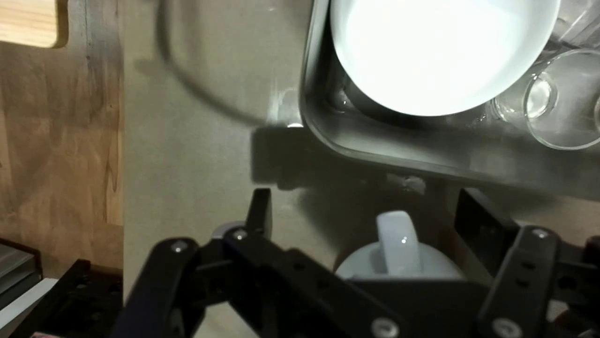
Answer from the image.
Which one is closer to the lens, the spot at pixel column 367, row 173 or the plain mug at column 400, row 248, in this image?
A: the plain mug at column 400, row 248 B: the spot at pixel column 367, row 173
A: the plain mug at column 400, row 248
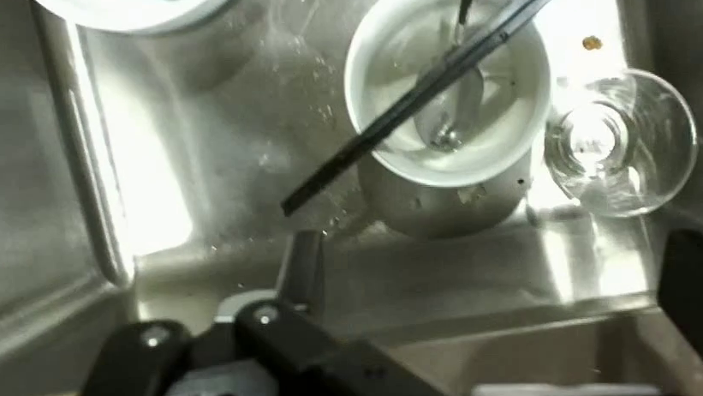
Which one is closer to the lens, the spot at pixel column 58, row 368 or the spot at pixel column 591, row 2, in this image?
A: the spot at pixel column 591, row 2 B: the spot at pixel column 58, row 368
B: the spot at pixel column 58, row 368
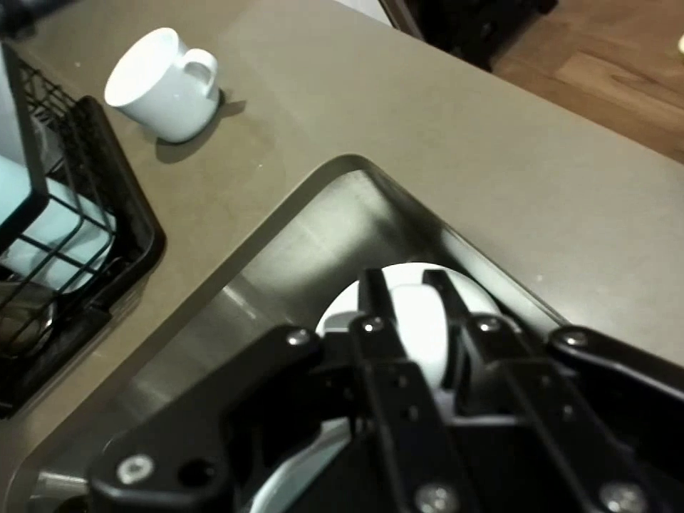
Which one is closer to the lens, the spot at pixel column 215, row 216 or the handle at column 422, row 332, in this image?
A: the spot at pixel column 215, row 216 B: the handle at column 422, row 332
B: the handle at column 422, row 332
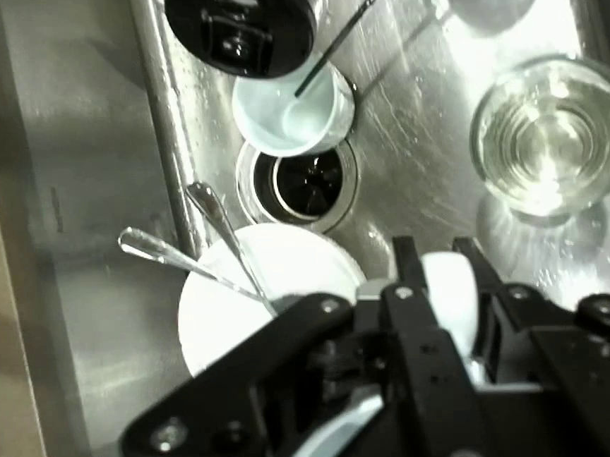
Which one is closer to the lens, the white mug at column 454, row 291 or the light cup at column 306, row 107, in this image?
A: the white mug B: the light cup
A: the white mug
